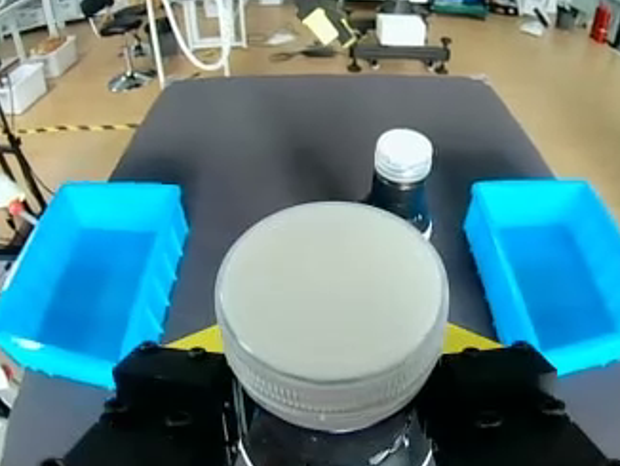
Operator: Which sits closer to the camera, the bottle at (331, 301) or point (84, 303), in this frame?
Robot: The bottle at (331, 301)
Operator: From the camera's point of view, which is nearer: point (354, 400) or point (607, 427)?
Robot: Point (354, 400)
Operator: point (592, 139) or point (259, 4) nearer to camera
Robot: Point (592, 139)
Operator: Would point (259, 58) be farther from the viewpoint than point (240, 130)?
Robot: Yes
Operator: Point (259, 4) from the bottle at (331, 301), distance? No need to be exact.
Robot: Approx. 411 cm
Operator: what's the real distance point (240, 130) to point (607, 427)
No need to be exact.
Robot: Approx. 64 cm
